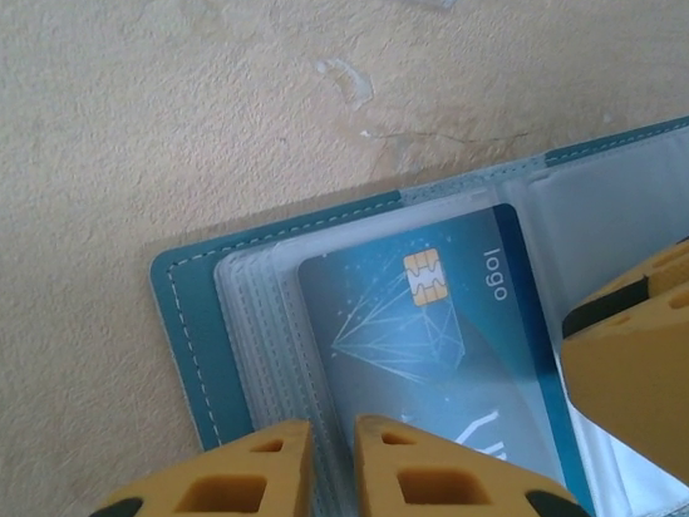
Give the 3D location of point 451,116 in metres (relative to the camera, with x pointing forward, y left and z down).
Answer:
(0.128, -0.028, -0.037)

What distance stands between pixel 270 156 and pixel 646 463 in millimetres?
119

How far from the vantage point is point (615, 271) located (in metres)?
0.124

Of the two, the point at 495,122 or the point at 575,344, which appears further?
the point at 495,122

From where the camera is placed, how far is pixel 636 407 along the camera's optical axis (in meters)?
0.088

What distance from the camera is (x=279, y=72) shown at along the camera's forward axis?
0.111 m

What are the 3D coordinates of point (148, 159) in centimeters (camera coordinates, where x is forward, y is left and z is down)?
(10.0, 4.1, -2.0)

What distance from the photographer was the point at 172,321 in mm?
96

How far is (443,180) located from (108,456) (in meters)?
0.094

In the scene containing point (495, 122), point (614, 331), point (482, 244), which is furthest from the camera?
point (495, 122)

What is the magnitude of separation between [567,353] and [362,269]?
0.150 ft

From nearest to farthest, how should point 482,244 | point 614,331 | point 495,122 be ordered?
point 614,331
point 482,244
point 495,122

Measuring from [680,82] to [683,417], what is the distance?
0.420 feet

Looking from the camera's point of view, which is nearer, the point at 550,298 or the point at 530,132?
the point at 550,298

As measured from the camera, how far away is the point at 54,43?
0.309 feet

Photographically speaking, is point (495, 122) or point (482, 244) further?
point (495, 122)

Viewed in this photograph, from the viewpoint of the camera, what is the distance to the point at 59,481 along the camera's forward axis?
0.091 m

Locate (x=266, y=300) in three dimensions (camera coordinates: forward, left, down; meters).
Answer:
(0.097, 0.015, 0.008)

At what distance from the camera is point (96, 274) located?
3.74 inches

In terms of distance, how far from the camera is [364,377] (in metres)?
0.100

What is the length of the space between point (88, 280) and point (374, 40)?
86 millimetres

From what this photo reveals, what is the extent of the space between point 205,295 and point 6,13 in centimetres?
6.7

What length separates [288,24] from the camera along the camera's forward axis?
11.2 cm
